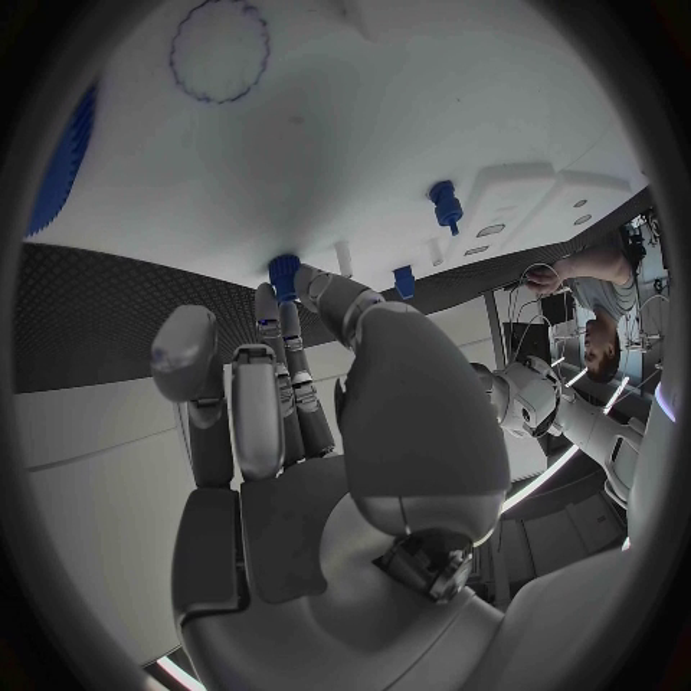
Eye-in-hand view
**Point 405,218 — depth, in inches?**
Roughly 4.2 inches

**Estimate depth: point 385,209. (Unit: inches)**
Roughly 3.8 inches

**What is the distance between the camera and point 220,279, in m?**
Roughly 0.130 meters

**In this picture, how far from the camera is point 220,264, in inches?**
Roughly 4.0 inches

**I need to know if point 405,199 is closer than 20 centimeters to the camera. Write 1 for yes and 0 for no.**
1

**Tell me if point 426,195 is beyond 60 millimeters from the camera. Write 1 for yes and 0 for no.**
1

